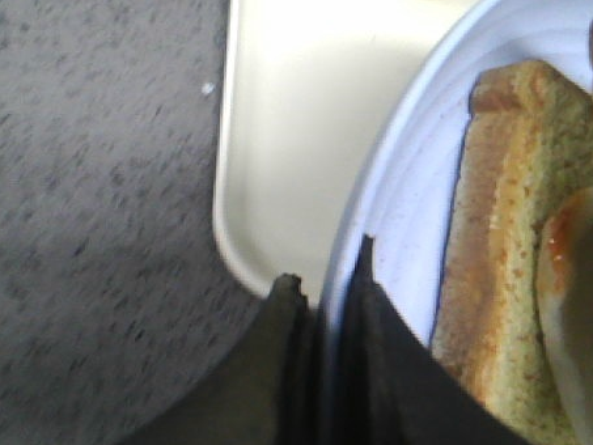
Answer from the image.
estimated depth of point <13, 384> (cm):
21.0
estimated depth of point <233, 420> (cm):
7.4
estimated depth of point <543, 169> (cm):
17.5
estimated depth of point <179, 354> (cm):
23.1
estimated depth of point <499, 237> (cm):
17.0
